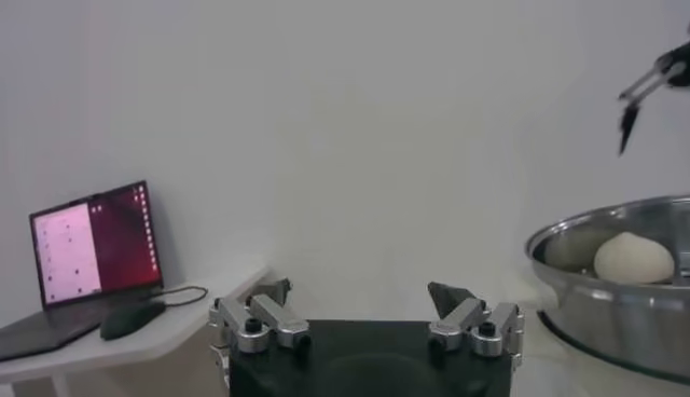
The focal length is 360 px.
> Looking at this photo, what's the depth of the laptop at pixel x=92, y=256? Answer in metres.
0.860
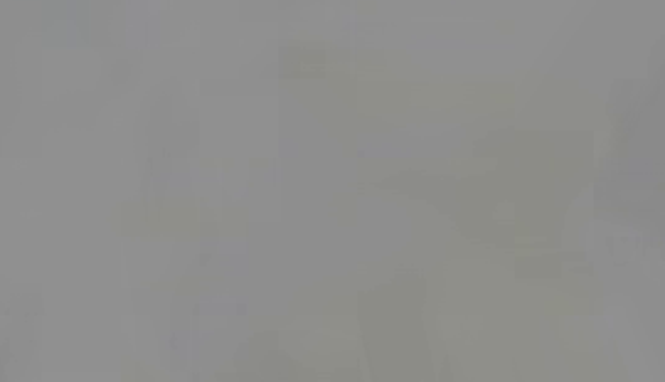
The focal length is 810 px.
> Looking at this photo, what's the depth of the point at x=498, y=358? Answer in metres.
0.693
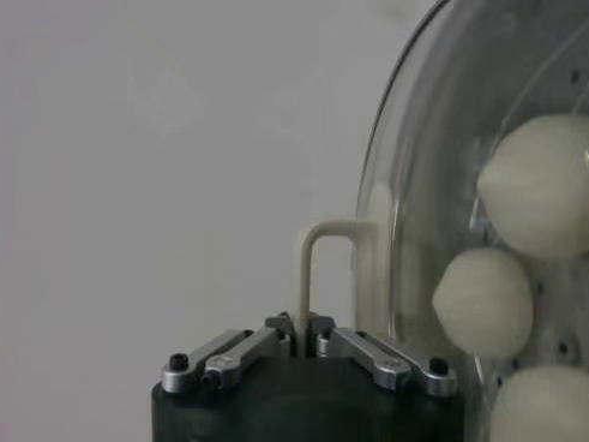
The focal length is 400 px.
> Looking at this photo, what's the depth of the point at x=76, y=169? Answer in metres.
0.499
